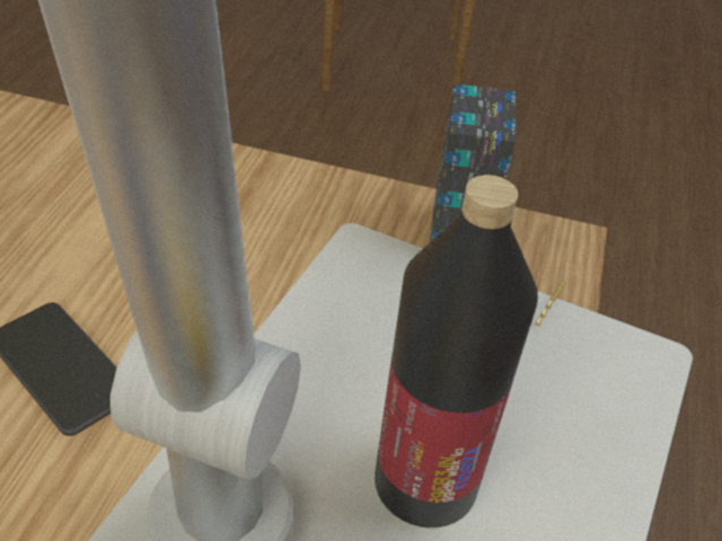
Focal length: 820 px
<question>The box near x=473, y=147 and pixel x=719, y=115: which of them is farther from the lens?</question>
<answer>pixel x=719, y=115</answer>
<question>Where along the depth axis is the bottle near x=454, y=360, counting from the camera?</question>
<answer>0.519 metres</answer>
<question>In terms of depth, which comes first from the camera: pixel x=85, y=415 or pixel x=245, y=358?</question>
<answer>pixel x=245, y=358</answer>
